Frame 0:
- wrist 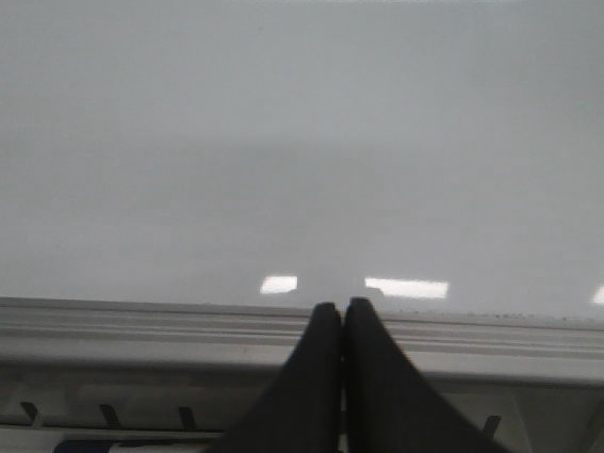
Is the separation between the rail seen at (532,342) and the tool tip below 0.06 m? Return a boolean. False
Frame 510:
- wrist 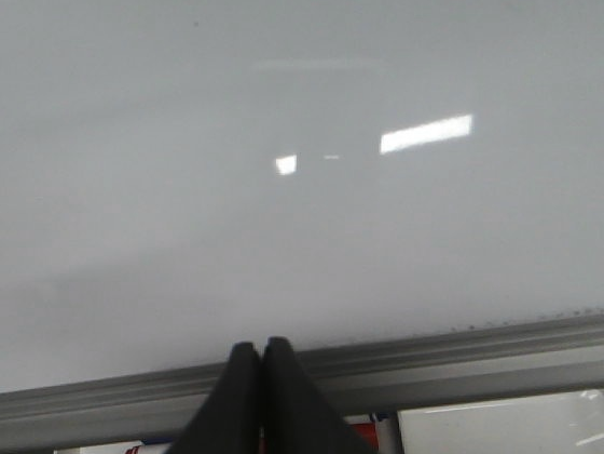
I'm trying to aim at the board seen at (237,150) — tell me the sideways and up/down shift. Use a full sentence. The lateral and vertical move bringing the gripper in line with the board seen at (237,150) is 0.008 m left and 0.041 m up.
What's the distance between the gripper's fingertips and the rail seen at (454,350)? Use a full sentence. The Euclidean distance from the gripper fingertips to the rail seen at (454,350) is 0.060 m.
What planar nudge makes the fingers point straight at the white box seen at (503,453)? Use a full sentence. In its own frame, the gripper should go toward the white box seen at (503,453) by 0.137 m right and 0.150 m down.
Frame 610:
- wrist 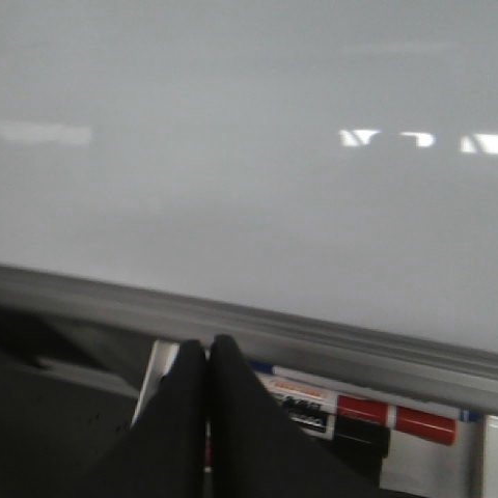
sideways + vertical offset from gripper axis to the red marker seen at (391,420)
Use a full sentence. You point straight at the red marker seen at (391,420) after moving 0.107 m right and 0.132 m down.
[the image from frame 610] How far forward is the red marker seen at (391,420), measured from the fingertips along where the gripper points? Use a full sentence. Only counting the approach direction, the red marker seen at (391,420) is forward of the fingertip plane by 0.140 m.
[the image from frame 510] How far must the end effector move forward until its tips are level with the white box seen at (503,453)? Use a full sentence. The forward distance from the fingertips along the tool axis to the white box seen at (503,453) is 0.138 m.
